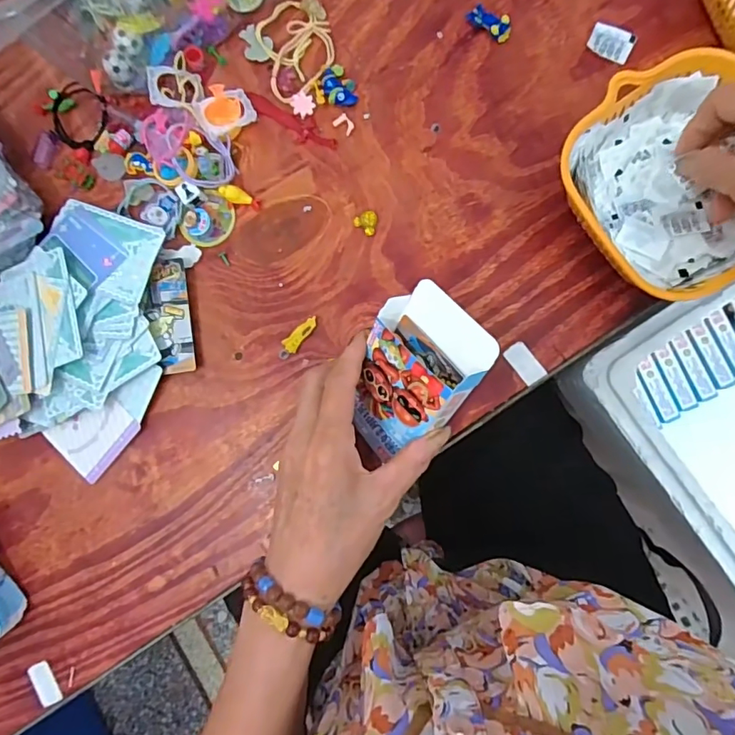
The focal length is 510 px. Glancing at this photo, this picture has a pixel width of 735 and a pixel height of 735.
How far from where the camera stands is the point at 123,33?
0.39 meters

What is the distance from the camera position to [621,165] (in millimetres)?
349

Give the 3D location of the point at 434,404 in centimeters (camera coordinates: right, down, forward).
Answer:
(3.9, 2.1, 29.3)

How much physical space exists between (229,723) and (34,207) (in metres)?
0.38

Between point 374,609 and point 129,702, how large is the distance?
3.016 ft

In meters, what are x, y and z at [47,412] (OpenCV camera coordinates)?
(-0.244, 0.034, 0.386)

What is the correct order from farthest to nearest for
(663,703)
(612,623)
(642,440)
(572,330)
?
(642,440) → (572,330) → (612,623) → (663,703)

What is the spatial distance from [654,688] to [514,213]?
0.30 metres

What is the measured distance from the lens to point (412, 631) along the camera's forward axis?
377 mm

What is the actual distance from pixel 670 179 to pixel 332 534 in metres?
0.32

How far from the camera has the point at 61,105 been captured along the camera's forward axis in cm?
41.0

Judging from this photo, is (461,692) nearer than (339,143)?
Yes

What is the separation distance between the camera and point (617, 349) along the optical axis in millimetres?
450

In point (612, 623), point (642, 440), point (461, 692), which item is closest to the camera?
point (461, 692)

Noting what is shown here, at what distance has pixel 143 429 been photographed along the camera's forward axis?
396 millimetres

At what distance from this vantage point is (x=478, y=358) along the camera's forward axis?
287 millimetres

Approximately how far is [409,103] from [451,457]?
1.112 feet

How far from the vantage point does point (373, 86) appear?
0.40 metres

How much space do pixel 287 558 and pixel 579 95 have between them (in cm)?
38.7

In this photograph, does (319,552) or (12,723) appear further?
(12,723)

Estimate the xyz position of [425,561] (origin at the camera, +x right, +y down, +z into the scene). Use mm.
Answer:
(47, 156, 409)

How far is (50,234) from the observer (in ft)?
1.27

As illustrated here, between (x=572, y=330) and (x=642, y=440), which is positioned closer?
(x=572, y=330)
